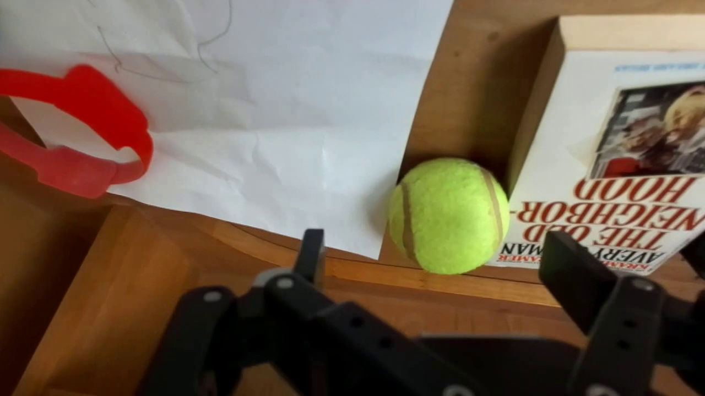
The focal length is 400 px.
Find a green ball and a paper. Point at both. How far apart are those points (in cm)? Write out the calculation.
Green ball: at (449, 205), depth ≈ 19.5 cm
Paper: at (272, 84), depth ≈ 18.8 cm
Gap in the image plane ≈ 10.1 cm
Depth gap = 19.5 - 18.8 = 0.7 cm
Total distance = sqrt(gap in the image plane^2 + depth gap^2) = sqrt(10.1^2 + 0.7^2) = 10.1 cm
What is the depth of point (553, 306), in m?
0.336
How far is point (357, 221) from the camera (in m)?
0.274
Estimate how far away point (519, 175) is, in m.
0.193
